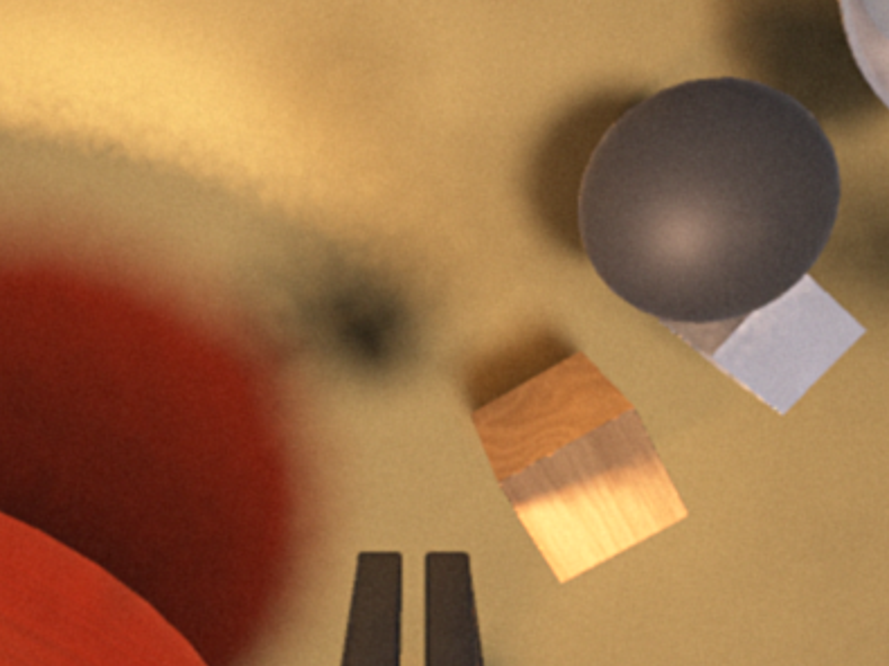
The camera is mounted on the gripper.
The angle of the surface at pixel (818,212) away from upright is 64 deg.
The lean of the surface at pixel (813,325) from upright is 90 deg.
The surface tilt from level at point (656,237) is 47 deg.
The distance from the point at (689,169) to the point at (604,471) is 3 inches.
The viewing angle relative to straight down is 22 deg.
